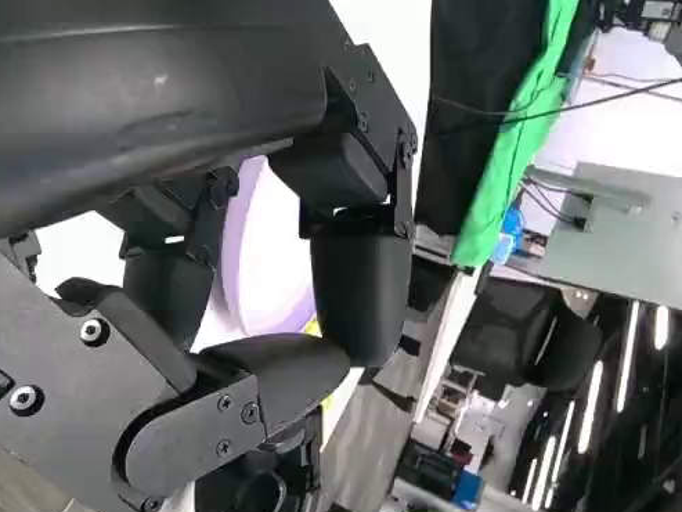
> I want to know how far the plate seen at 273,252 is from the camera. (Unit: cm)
40.9
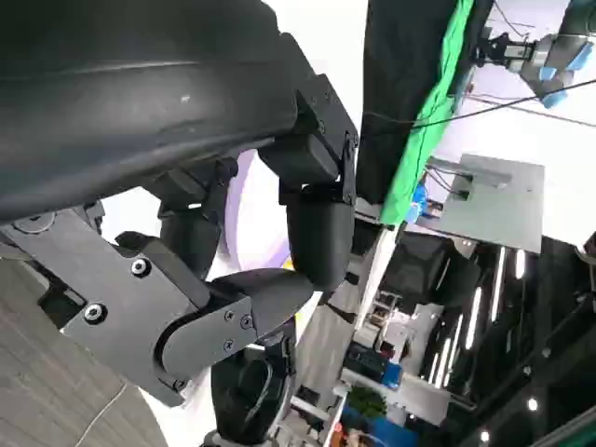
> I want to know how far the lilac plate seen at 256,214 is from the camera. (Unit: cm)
39.8
